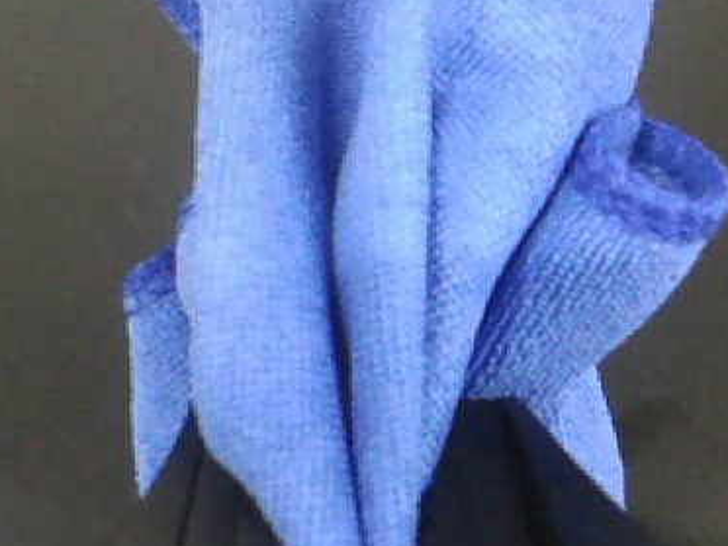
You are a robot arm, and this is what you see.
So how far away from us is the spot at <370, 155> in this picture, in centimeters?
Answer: around 10.3 cm
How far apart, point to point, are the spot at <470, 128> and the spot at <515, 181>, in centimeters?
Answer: around 0.8 cm
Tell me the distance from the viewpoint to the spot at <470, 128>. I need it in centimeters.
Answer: around 10.8 cm
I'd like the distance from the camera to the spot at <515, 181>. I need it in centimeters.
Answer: around 10.7 cm
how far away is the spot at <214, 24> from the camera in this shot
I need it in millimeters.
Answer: around 112 mm
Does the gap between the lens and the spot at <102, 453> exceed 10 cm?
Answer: yep
